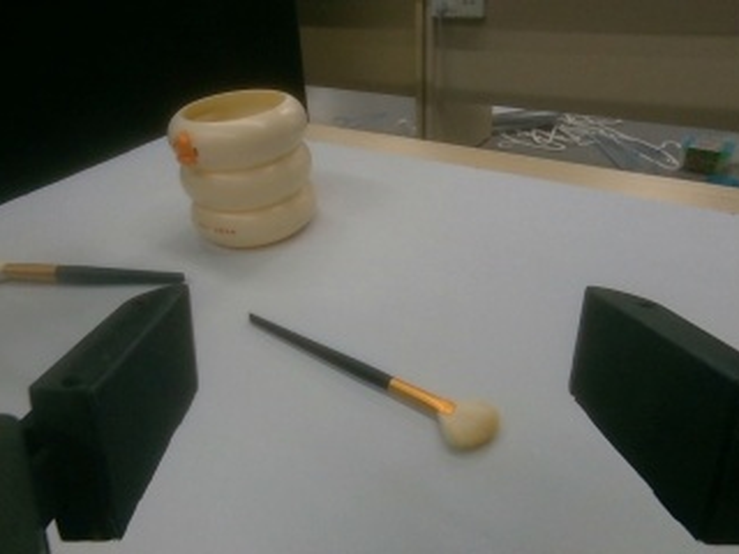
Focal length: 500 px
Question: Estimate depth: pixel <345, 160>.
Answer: ~51cm

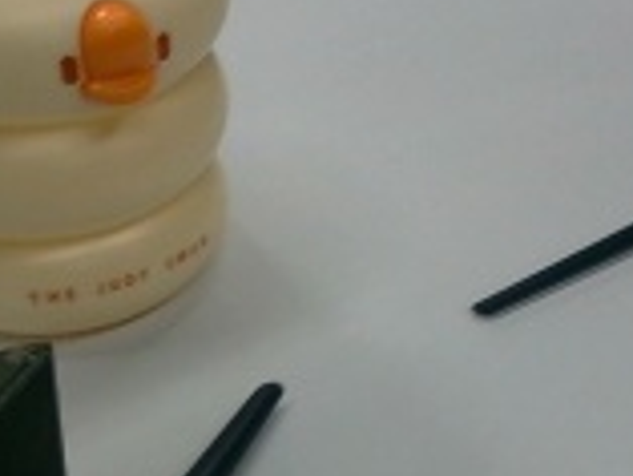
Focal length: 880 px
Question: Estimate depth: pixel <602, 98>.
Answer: ~39cm

